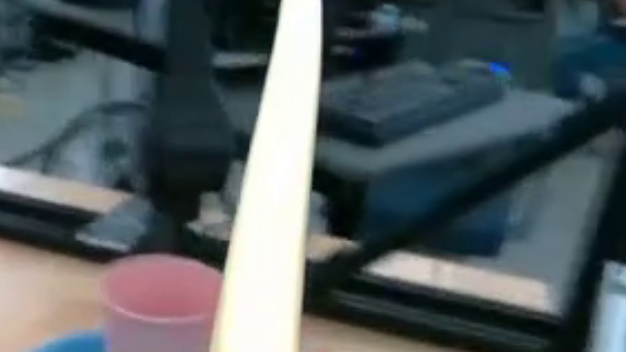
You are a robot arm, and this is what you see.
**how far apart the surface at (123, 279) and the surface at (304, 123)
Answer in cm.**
35 cm.

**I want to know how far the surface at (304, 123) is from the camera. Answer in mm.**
129 mm.

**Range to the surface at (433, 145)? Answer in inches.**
39 in.

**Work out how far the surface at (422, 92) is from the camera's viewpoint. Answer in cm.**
112 cm.

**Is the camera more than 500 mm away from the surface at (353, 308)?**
Yes.

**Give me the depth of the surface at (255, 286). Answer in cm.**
10 cm.

